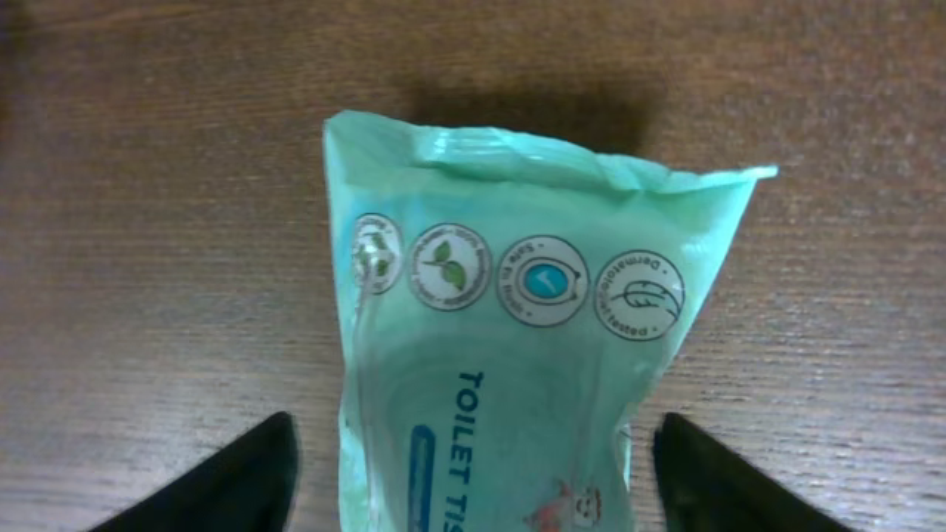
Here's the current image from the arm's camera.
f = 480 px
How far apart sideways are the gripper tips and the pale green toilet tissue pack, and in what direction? Right by 1.0 cm.
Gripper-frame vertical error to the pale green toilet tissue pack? Up by 4.2 cm.
